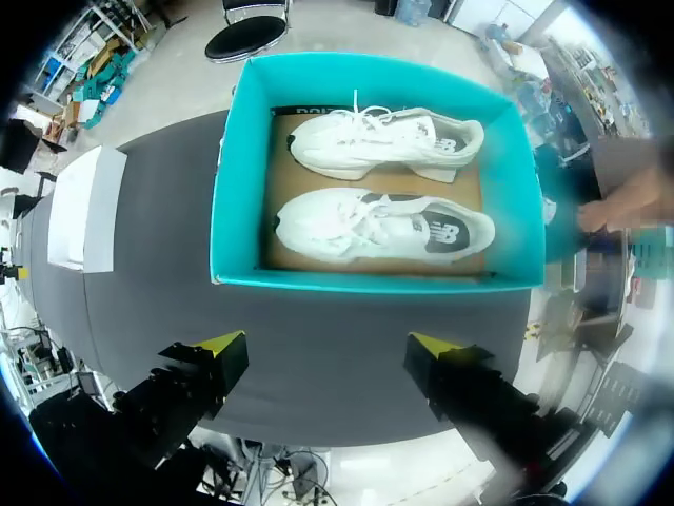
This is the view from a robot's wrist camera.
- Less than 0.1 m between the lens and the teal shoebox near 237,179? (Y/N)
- N
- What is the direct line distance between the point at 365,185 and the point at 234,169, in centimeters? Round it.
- 20 cm
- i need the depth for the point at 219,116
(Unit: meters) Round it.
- 0.34 m
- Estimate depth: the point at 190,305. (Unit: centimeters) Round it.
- 35 cm
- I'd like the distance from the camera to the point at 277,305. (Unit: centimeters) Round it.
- 35 cm
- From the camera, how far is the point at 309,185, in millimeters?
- 338 mm
